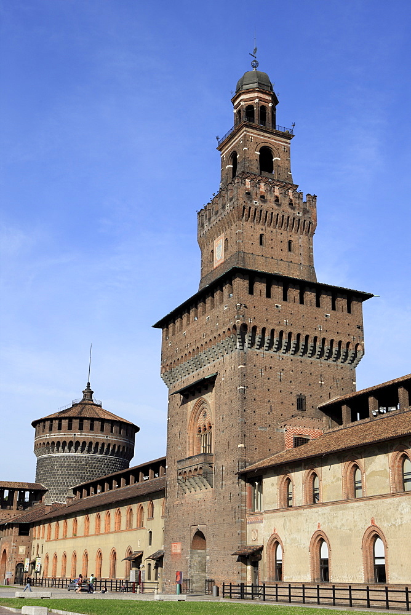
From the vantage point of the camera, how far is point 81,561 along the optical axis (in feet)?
224

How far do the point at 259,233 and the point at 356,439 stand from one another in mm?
19562

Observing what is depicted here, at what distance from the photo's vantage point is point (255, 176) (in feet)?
166

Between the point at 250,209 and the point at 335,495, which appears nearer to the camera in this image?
the point at 335,495

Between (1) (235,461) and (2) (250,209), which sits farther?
(2) (250,209)

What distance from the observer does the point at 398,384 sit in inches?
1451

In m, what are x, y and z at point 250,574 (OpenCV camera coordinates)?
(2.47, 14.59, 38.41)

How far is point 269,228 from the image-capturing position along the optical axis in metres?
49.6

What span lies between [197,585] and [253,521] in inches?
298

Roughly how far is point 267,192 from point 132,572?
30.4 meters

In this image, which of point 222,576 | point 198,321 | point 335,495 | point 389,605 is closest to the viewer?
point 389,605

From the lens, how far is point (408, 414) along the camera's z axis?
34.6 meters

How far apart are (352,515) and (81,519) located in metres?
44.6

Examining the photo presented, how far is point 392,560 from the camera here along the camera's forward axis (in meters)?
29.3

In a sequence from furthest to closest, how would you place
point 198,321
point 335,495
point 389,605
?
1. point 198,321
2. point 335,495
3. point 389,605

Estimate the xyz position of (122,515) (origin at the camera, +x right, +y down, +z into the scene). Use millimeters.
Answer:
(-7240, 18086, 60969)

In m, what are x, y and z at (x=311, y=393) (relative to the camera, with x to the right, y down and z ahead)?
(6.70, 5.42, 44.31)

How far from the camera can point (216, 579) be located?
134 ft

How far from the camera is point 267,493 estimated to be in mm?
38562

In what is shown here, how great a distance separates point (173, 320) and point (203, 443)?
1063 cm

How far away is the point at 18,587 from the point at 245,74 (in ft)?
165

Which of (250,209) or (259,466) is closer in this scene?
(259,466)

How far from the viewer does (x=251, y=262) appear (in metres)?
47.8
